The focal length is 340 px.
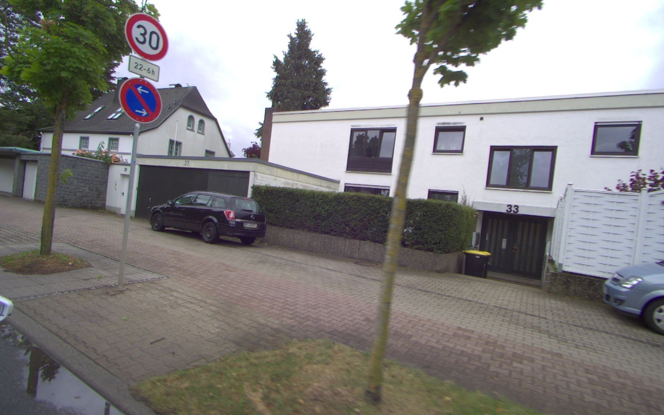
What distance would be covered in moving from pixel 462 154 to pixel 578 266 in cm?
801

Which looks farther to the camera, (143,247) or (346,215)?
(346,215)

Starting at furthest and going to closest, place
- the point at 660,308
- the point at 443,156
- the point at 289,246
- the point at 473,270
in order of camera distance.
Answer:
the point at 443,156 → the point at 289,246 → the point at 473,270 → the point at 660,308

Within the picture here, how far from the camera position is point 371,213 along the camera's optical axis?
1005 cm

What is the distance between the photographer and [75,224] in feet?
35.3

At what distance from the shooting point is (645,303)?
5.61m

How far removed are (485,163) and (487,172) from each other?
39 centimetres

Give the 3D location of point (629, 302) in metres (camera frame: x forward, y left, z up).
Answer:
(5.77, -5.00, -1.39)

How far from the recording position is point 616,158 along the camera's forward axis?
12040 millimetres

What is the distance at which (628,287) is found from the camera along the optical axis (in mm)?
5958

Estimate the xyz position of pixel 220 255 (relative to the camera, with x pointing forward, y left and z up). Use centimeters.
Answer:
(817, 270, -90)

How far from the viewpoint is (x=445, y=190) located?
49.5ft

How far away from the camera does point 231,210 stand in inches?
386

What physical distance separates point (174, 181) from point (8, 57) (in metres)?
9.66

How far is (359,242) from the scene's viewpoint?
10.3m

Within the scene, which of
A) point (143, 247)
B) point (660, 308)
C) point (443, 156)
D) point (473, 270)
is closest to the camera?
point (660, 308)

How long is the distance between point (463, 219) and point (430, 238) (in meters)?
1.47

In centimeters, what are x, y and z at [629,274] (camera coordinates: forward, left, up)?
(610, -529, -99)

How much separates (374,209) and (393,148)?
24.1ft

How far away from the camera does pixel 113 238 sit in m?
8.91

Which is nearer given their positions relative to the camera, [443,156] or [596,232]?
[596,232]

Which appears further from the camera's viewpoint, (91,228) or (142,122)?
(91,228)

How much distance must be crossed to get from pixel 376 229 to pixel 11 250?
8.19 metres
